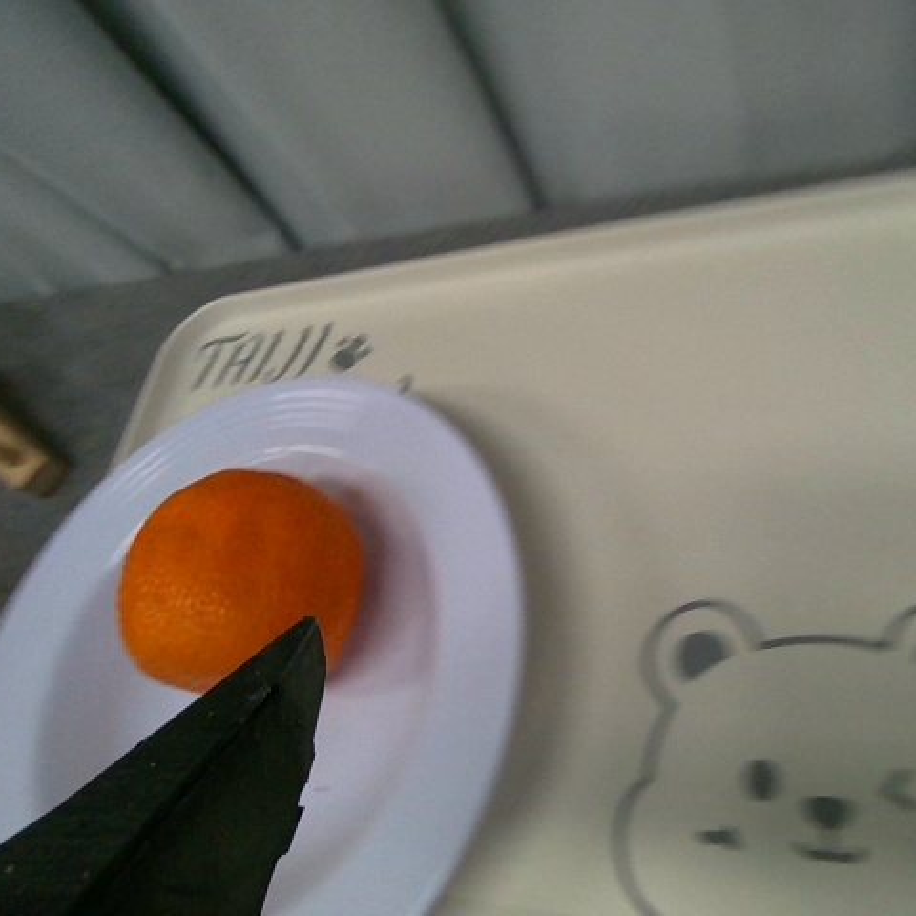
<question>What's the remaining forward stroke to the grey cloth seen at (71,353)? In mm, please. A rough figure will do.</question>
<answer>327 millimetres</answer>
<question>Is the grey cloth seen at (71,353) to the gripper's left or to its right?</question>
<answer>Left</answer>
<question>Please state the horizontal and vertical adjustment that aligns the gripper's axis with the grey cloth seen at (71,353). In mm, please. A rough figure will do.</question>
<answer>286 millimetres left / 89 millimetres down</answer>
